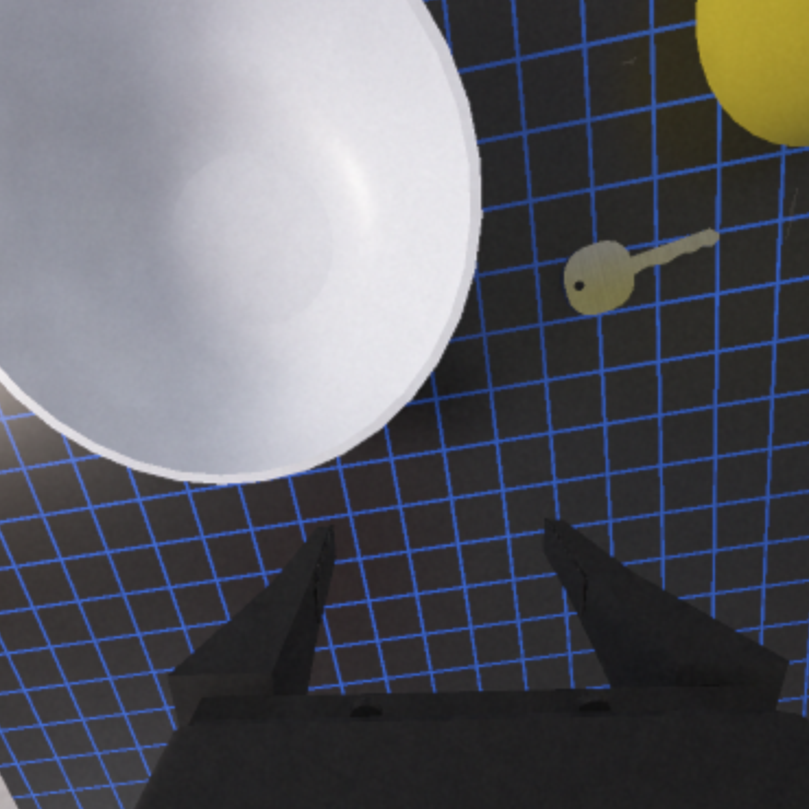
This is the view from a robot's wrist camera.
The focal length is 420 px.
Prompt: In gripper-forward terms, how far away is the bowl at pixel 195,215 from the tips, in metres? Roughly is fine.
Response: About 0.06 meters

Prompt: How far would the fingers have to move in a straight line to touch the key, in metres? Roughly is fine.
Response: About 0.12 meters

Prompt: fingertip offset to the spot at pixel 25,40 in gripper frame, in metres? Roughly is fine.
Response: Left: 0.12 meters, then up: 0.14 meters, then forward: 0.03 meters

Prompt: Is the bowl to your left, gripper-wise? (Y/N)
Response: Y

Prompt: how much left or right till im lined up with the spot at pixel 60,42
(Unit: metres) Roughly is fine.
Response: Left: 0.11 meters

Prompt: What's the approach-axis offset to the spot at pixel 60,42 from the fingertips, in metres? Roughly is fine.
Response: About 0.03 meters

